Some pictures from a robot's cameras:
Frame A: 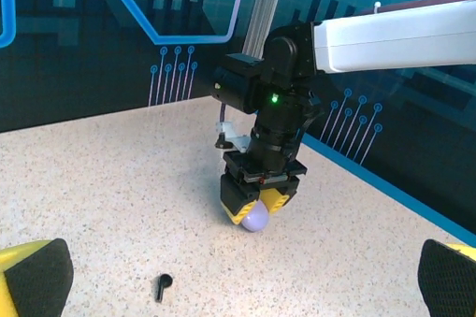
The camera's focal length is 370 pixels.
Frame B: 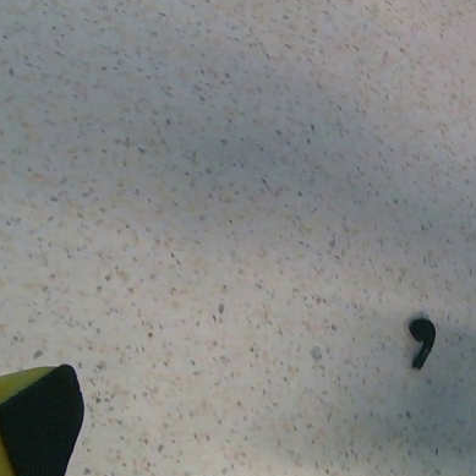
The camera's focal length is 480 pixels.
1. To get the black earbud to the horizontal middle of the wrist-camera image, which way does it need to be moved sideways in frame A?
Right
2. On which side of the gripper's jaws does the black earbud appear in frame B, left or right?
Right
